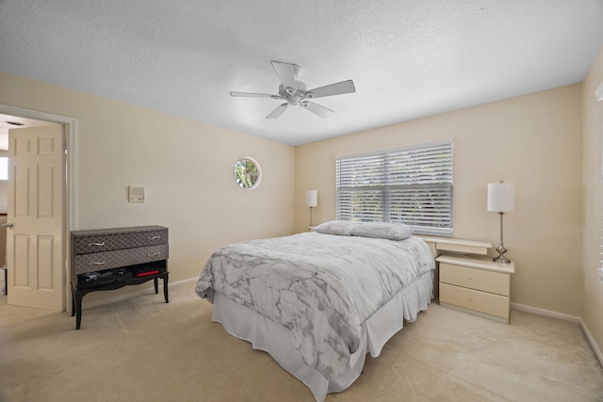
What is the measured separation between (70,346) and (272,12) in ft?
10.6

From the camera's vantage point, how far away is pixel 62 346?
2119mm

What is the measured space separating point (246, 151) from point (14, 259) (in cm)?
339

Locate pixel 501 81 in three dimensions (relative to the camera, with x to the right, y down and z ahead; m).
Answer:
(2.10, -1.26, 2.50)

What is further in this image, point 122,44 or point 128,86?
point 128,86

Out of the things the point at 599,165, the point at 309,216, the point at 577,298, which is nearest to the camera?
the point at 599,165

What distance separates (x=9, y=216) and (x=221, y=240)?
2.58 m

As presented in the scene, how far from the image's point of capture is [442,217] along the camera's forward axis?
11.2 ft

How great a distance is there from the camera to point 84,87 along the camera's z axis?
271cm

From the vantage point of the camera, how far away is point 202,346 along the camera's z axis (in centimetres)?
214

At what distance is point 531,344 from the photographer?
2.14m

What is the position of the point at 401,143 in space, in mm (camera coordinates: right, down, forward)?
(1589, -910, 3773)

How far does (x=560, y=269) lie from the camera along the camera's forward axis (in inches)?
103

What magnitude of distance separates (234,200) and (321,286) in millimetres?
3079

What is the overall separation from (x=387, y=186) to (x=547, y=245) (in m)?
1.99

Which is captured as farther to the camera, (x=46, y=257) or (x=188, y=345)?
(x=46, y=257)

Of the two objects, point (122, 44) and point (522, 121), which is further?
point (522, 121)

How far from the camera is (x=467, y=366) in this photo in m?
1.86

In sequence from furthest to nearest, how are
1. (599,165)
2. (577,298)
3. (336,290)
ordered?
(577,298) → (599,165) → (336,290)

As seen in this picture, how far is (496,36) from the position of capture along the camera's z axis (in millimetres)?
1828

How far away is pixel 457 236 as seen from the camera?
10.8 feet

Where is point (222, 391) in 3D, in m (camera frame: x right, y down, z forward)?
(-0.54, 1.30, 1.63)

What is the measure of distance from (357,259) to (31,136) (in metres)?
4.04
